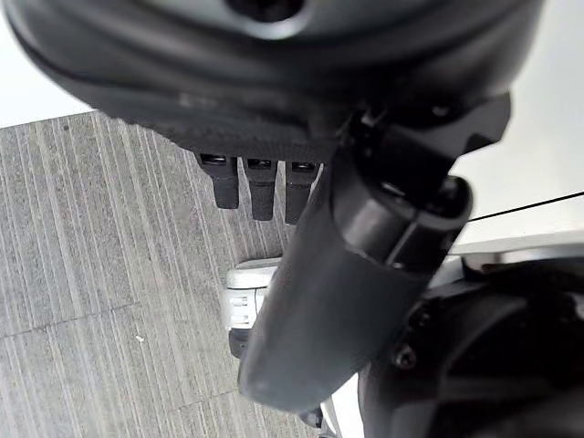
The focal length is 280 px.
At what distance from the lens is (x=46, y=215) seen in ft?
1.930

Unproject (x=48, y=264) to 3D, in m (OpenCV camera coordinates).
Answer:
(-0.537, 0.073, 0.578)

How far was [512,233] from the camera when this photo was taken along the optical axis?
412 mm

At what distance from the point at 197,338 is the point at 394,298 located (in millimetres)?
640

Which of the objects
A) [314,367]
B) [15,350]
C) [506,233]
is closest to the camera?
[314,367]

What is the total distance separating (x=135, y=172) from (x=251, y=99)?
27.33 inches

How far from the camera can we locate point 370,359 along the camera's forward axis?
2.90 inches

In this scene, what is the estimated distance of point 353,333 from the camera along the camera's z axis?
0.067 meters

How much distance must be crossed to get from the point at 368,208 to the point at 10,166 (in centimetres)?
84.9

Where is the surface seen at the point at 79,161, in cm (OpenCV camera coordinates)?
(-49.6, -15.1, 61.0)

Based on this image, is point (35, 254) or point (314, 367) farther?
point (35, 254)

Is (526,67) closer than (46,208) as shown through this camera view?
Yes

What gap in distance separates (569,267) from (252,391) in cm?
9.8

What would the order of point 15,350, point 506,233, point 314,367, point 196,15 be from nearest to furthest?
point 196,15, point 314,367, point 506,233, point 15,350

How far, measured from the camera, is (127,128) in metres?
0.632

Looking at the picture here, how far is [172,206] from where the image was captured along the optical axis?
2.064 feet

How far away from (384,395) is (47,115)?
2.710 feet

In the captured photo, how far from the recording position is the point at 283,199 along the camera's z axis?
24.39 inches

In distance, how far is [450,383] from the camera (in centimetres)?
7.8

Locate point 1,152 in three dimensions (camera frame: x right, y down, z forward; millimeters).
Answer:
(-657, -166, 587)

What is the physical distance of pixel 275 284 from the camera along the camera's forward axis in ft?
0.242

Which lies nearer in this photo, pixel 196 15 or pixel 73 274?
pixel 196 15

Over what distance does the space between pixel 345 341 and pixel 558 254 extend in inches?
2.54
